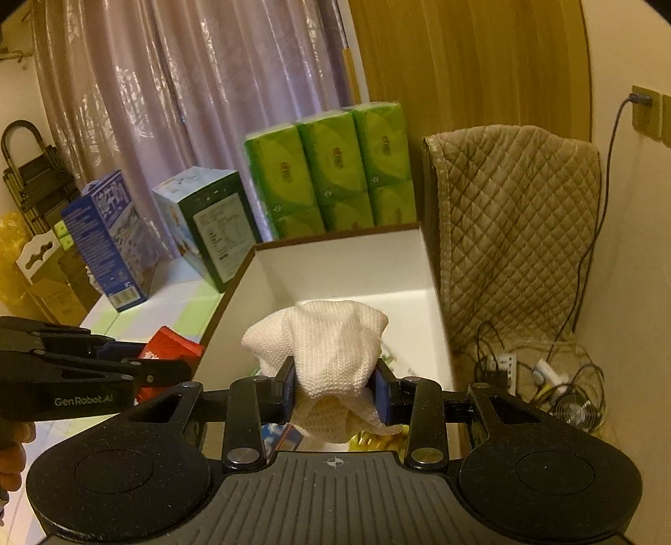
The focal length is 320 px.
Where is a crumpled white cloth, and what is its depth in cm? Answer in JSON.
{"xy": [325, 348], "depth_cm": 13.1}
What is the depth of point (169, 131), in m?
1.276
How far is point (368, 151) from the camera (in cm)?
45.4
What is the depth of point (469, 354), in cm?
72.6
